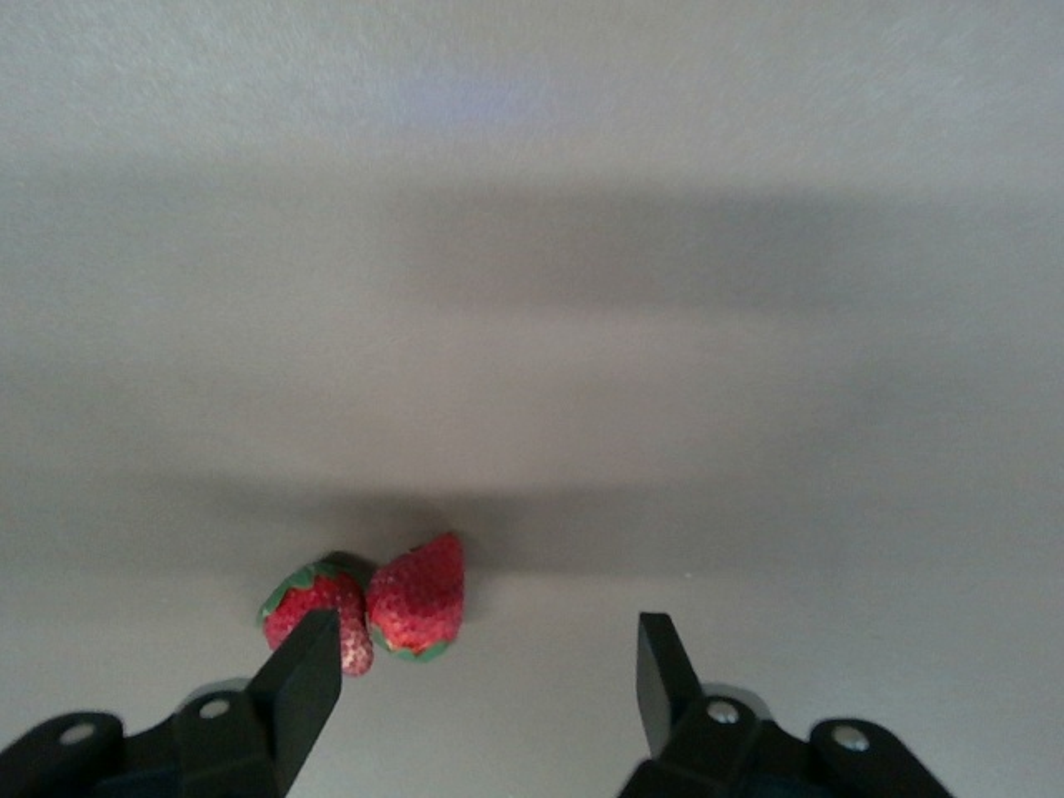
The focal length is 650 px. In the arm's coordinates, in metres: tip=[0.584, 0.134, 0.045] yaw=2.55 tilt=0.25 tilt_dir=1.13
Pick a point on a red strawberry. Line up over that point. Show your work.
Red strawberry: at (416, 594)
Going straight down, the gripper lands at: (495, 530)
Offset right in the picture ≈ -0.024 m
Offset up in the picture ≈ -0.008 m
Picture right, in the arm's axes = (cos(yaw), sin(yaw)) = (cos(2.55), sin(2.55)) = (-0.830, 0.558)
Picture up, in the arm's axes = (-sin(yaw), cos(yaw)) = (-0.558, -0.830)
Move = offset right × picture right + offset up × picture up = -0.024 × (-0.830, 0.558) + (-0.008) × (-0.558, -0.830) = (0.024, -0.007) m
New position = tip + move = (0.584, 0.134) + (0.024, -0.007) = (0.608, 0.127) m
Distance to move = √(0.024² + (-0.007)²) = 0.025 m
Lined up before the move (within 0.02 m)? 0.025 ≥ 0.02, so no
